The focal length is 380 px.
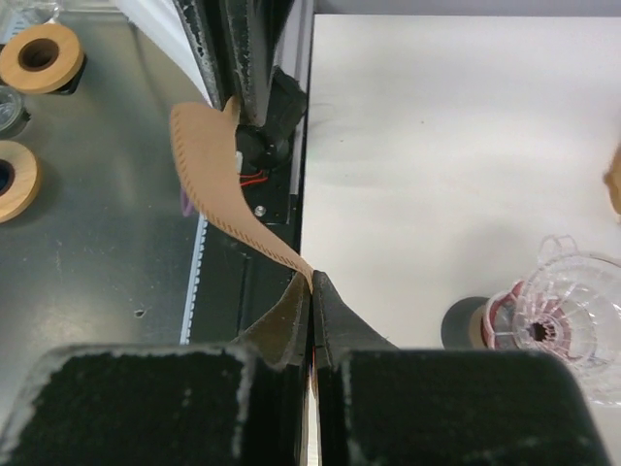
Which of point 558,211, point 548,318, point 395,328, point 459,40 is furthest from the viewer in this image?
point 459,40

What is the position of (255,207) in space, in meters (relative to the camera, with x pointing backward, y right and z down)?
(-0.507, -0.079, -0.037)

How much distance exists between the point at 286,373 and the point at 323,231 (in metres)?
0.462

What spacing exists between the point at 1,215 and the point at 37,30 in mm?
293

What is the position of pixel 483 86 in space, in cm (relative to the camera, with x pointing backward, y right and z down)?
(-55.6, 24.9, -21.9)

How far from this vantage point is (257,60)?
0.129m

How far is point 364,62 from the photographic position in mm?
577

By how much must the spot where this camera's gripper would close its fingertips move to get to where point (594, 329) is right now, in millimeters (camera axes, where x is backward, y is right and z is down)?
(-152, 226, 59)

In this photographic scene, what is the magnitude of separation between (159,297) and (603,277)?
1.517ft

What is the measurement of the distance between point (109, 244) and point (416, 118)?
0.460 m

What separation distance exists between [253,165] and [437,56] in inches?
13.05

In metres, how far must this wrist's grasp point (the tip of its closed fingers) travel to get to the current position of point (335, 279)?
0.338

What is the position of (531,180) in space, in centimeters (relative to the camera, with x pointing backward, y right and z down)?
(-51.0, 29.3, -7.5)

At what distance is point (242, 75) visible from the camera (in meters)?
0.126

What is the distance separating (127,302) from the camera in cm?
48.1

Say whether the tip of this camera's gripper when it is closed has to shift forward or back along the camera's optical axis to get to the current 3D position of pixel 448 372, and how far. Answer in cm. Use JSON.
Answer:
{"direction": "back", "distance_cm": 11.7}

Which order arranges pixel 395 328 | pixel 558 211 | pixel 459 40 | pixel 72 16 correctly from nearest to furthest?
1. pixel 395 328
2. pixel 558 211
3. pixel 459 40
4. pixel 72 16

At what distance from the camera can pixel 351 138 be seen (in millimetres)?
541

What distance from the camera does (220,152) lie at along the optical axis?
126mm

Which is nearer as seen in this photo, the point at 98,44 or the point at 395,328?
the point at 395,328

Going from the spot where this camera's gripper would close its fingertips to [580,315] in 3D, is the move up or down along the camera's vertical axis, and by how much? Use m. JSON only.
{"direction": "down", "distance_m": 0.049}

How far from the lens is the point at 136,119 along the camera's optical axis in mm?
559

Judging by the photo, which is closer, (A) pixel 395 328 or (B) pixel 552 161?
(A) pixel 395 328

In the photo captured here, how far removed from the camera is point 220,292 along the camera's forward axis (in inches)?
18.89

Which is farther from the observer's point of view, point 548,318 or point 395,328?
point 395,328

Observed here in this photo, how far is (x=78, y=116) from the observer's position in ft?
1.849
